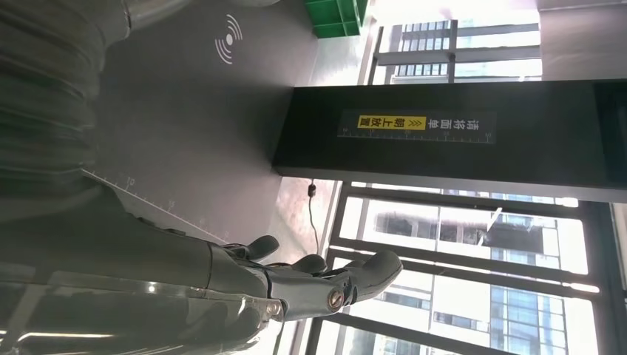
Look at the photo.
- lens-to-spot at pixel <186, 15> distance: 11.0 inches
